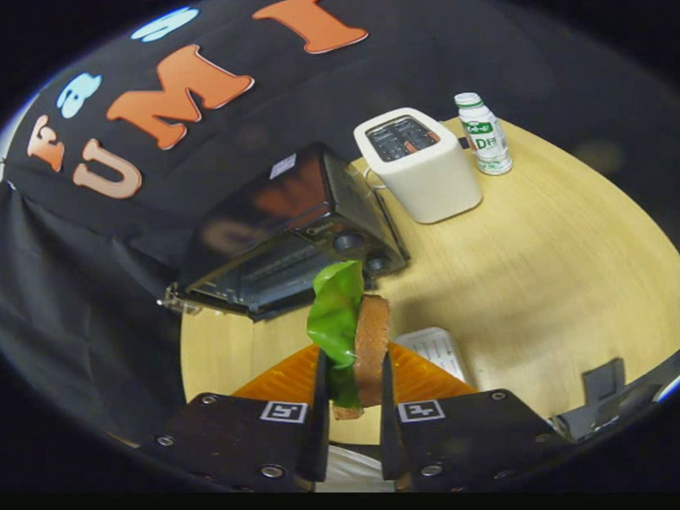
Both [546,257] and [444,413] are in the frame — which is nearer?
[444,413]

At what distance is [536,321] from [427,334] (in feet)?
0.465

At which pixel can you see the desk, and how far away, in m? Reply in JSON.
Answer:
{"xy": [560, 276], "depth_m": 0.255}

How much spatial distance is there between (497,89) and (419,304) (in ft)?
2.265

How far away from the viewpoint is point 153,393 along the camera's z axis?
0.560 meters

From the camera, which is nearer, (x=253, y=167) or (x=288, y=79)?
(x=288, y=79)

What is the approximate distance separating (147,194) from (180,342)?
605mm

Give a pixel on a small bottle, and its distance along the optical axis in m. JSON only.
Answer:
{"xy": [484, 134], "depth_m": 0.322}

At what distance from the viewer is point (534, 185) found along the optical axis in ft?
1.069

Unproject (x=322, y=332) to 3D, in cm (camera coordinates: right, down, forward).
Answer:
(-0.9, 4.4, 12.7)

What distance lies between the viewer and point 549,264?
27.0 cm

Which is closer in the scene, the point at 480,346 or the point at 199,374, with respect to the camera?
the point at 480,346

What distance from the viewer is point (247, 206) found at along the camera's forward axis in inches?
15.70

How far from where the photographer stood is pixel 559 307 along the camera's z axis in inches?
9.44

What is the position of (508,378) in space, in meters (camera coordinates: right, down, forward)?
(0.199, 0.172, 0.240)

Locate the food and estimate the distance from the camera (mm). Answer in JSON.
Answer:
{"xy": [355, 341], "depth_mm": 126}

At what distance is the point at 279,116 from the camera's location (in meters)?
0.611

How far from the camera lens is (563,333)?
8.75 inches

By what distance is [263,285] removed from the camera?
543 millimetres

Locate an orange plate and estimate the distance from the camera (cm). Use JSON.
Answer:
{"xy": [281, 377], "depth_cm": 10.2}

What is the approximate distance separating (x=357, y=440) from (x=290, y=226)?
0.349 m
